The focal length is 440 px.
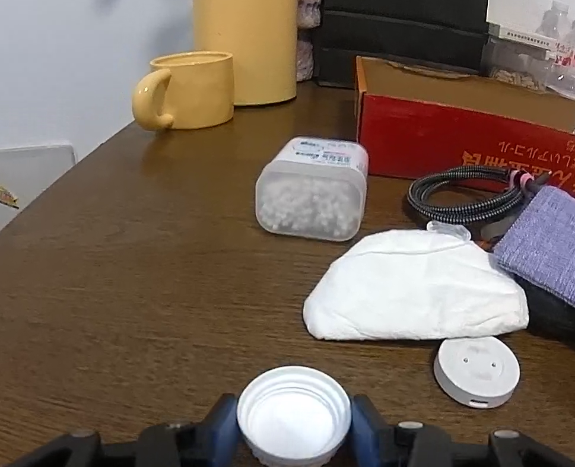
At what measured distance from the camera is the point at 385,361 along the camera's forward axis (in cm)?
19.0

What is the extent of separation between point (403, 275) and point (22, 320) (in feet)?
0.674

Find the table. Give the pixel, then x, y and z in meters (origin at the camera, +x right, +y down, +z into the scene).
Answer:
[69, 253], at (-0.142, 0.009, 0.263)

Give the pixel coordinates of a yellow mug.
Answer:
(187, 89)

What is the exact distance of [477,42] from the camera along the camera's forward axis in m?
0.601

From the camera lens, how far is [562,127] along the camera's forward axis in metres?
0.513

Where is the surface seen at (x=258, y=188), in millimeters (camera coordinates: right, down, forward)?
(-17, -27, 266)

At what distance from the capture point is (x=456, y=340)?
190 mm

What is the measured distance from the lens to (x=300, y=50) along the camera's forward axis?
0.673 metres

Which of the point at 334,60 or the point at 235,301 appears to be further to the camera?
the point at 334,60

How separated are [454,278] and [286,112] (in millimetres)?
375

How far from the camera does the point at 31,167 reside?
95.1 cm

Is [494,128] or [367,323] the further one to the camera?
[494,128]

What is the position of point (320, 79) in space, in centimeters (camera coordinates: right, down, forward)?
(5.1, -25.0, 68.4)

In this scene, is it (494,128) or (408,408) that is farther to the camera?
(494,128)

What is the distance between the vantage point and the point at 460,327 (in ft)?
0.620

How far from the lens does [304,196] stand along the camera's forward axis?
0.265m

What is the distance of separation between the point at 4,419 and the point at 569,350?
0.282 meters

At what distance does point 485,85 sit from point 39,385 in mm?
565
